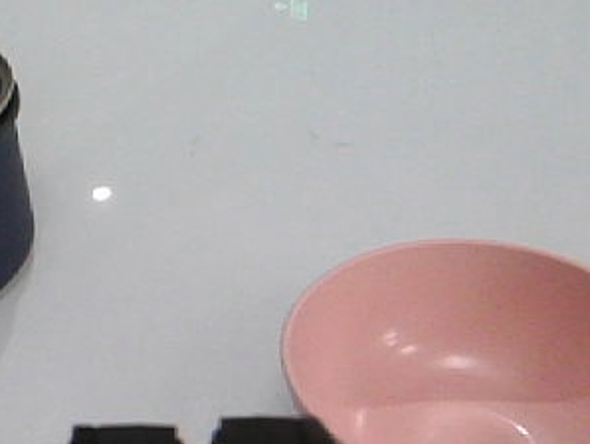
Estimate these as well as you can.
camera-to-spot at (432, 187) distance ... 56.7 cm.
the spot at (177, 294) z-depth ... 47.9 cm.
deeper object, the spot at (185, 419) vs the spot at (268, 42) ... The spot at (268, 42).
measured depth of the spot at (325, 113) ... 65.0 cm.
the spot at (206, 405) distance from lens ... 41.3 cm.
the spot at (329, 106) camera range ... 65.9 cm.
